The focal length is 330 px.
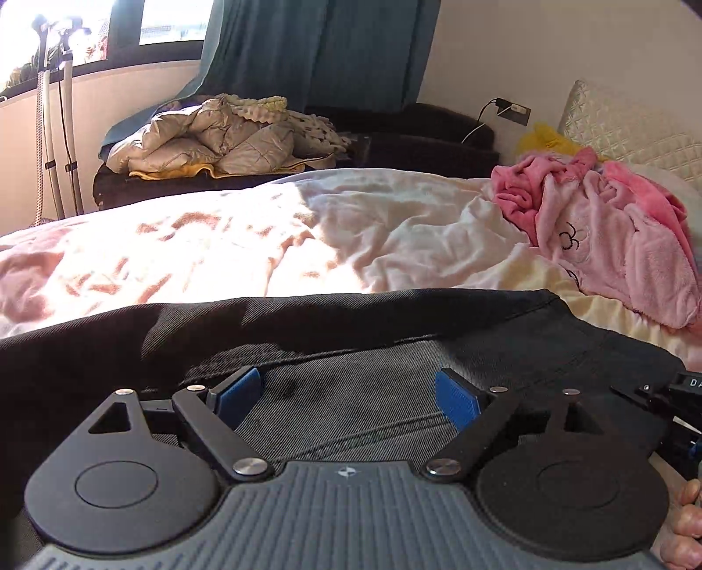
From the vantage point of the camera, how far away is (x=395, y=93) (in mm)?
1566

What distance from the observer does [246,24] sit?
0.974 m

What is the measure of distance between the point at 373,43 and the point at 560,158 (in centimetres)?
112.7

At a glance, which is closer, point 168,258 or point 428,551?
point 428,551

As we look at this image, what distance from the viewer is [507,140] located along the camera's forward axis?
1.183m

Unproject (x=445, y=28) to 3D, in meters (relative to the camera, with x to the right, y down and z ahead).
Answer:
(0.533, -1.422, 1.286)

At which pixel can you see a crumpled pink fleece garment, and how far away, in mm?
(606, 237), 436 mm

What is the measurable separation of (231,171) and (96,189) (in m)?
0.479

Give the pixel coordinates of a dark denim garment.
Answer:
[351, 347]

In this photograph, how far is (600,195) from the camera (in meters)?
0.514

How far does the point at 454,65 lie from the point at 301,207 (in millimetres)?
1534

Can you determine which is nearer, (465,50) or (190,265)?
(190,265)

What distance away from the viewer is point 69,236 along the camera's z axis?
0.917 feet

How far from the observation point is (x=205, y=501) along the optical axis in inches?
1.84

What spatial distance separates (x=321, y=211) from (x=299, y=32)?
1265mm

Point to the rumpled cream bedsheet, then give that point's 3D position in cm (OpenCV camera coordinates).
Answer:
[272,237], at (-8.2, -6.1, 35.8)

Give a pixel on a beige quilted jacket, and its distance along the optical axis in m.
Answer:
(206, 140), 0.884 m

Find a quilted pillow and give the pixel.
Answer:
(632, 127)

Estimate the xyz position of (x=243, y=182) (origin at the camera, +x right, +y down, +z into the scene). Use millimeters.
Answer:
(-317, -338, 941)

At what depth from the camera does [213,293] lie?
0.272 m

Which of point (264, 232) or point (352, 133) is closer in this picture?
point (264, 232)

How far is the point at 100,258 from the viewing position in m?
0.262
